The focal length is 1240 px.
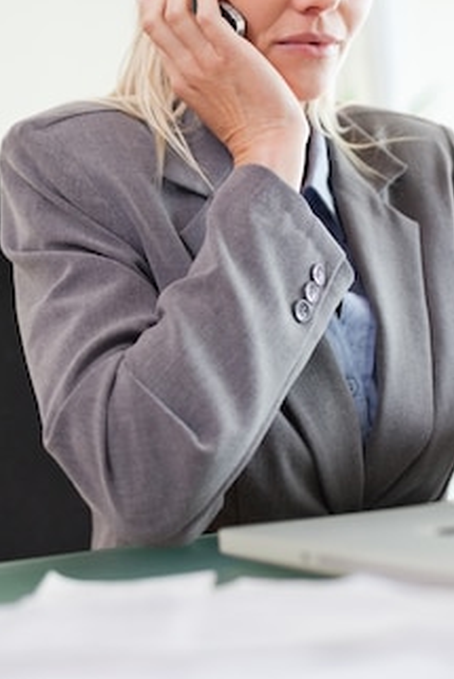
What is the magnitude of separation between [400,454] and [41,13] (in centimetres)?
380

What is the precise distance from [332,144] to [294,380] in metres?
0.40

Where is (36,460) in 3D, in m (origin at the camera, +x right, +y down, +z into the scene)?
(-0.19, 0.12, 1.25)

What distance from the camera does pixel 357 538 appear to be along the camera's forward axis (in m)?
0.66

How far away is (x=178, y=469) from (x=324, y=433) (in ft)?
0.83

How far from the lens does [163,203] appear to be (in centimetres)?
110

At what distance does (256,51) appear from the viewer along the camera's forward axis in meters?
1.13

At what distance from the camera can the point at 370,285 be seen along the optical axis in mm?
1153

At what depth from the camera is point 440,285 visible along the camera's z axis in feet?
4.03

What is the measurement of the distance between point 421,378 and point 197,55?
0.37 meters

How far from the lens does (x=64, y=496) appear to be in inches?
49.9

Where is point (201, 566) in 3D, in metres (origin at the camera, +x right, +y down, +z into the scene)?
(-0.01, 0.13, 0.74)

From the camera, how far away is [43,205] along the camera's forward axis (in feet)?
3.53

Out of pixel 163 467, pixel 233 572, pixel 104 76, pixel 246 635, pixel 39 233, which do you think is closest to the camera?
pixel 246 635

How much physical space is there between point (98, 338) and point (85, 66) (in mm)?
3991

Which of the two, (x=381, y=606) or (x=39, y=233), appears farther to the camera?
(x=39, y=233)

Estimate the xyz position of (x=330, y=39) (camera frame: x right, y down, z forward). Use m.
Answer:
(0.10, -0.30, 1.21)

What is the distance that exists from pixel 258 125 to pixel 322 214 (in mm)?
164

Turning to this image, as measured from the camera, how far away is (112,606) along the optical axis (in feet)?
1.54

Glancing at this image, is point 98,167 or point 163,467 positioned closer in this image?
point 163,467

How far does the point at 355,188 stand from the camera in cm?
124

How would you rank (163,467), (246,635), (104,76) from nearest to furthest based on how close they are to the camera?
(246,635)
(163,467)
(104,76)

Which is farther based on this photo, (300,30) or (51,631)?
(300,30)
